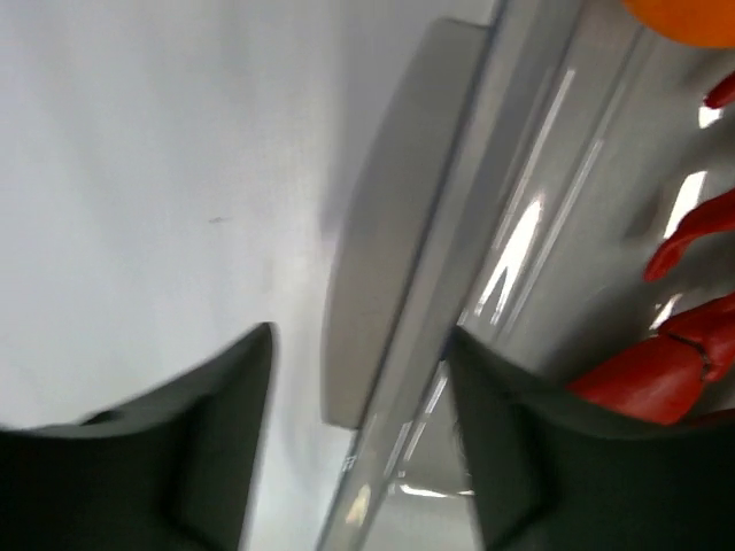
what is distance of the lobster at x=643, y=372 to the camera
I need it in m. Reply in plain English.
The lobster at x=643, y=372 appears at a camera distance of 0.174m.
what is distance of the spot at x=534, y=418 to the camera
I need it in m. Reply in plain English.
The spot at x=534, y=418 appears at a camera distance of 0.078m.
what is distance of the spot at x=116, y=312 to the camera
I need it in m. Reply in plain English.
The spot at x=116, y=312 appears at a camera distance of 0.219m.
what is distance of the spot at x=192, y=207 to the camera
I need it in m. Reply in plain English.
The spot at x=192, y=207 appears at a camera distance of 0.189m.
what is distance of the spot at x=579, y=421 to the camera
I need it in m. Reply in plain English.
The spot at x=579, y=421 appears at a camera distance of 0.072m.
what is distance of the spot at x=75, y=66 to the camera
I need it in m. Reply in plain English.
The spot at x=75, y=66 appears at a camera distance of 0.167m.
